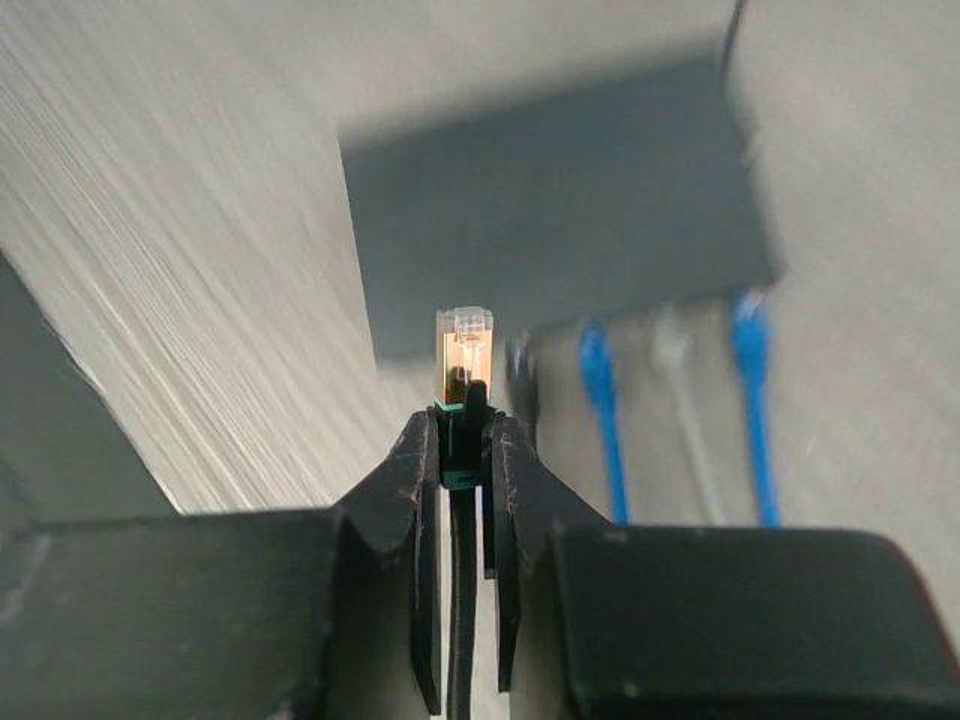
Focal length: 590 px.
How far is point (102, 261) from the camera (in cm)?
28.7
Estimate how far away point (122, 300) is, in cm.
28.3
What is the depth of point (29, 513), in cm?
27.9
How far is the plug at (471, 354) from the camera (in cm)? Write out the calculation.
Actual size ~ 1.3 cm
Opposite edges: (437, 354), (491, 355)
Apparent size = sqrt((491 - 437)**2 + (355 - 354)**2) = 54 px
Depth = focal length * actual size / apparent size = 590 * 1.3 / 54 = 14.2 cm
